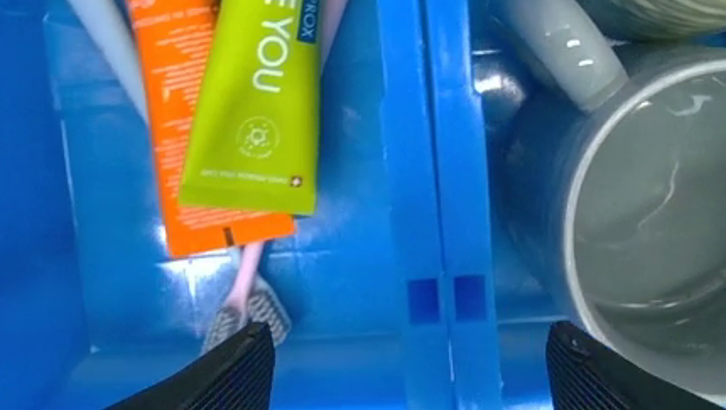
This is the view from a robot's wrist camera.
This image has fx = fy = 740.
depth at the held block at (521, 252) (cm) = Not in view.
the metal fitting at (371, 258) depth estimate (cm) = Not found.
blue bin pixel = (419, 76)
